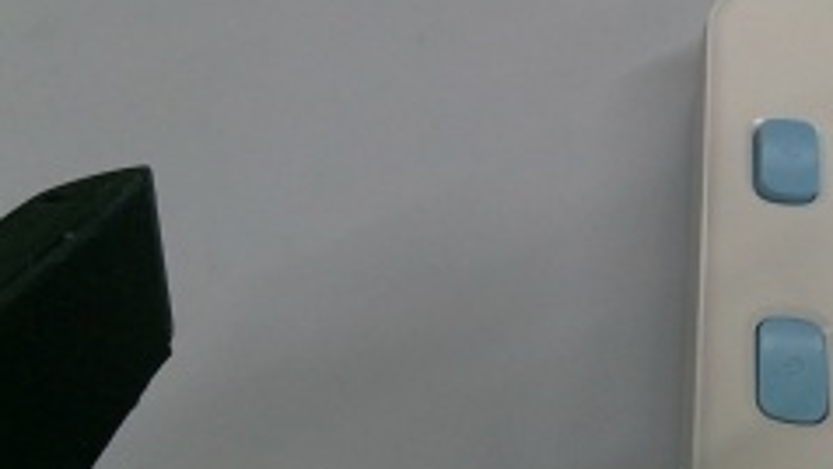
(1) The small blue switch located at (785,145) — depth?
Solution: 14.8 centimeters
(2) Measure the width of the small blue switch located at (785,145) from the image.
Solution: 1.2 centimeters
